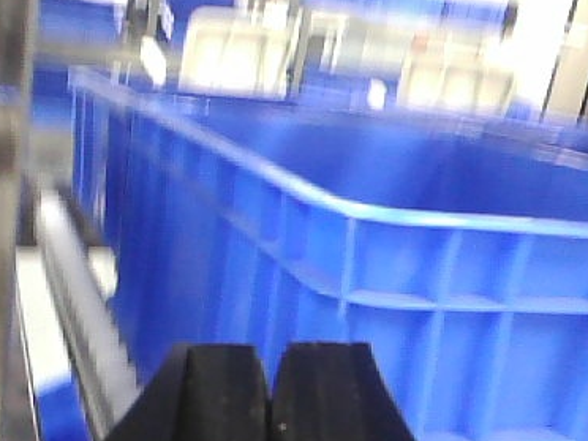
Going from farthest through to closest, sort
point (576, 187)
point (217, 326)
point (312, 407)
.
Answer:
point (576, 187) > point (217, 326) > point (312, 407)

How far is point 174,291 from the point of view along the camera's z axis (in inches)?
16.52

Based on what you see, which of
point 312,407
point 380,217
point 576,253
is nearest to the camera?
point 312,407

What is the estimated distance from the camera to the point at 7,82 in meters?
0.23

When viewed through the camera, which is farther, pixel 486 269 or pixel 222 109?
pixel 222 109

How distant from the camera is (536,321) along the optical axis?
0.889 feet

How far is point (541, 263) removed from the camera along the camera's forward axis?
0.877ft

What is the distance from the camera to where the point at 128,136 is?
0.51 meters

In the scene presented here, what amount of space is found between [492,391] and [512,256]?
4.5 centimetres

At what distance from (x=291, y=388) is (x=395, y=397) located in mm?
169

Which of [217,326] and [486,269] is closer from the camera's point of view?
[486,269]

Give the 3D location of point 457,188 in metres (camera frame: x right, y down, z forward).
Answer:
(0.148, -0.029, 0.712)

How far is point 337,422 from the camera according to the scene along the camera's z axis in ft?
0.30

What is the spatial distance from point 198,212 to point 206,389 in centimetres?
28.0

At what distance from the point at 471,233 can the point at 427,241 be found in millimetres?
15

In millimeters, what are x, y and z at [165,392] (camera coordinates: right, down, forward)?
(-16, 22, 99)

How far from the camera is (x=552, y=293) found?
274 millimetres

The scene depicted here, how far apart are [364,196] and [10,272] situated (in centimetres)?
48.2

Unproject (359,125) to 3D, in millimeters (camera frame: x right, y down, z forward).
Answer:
(58, -84, 687)

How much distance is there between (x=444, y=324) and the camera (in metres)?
0.25

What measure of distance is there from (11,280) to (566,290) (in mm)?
187

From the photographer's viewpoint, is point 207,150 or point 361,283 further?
point 207,150

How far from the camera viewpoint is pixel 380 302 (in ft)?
0.78
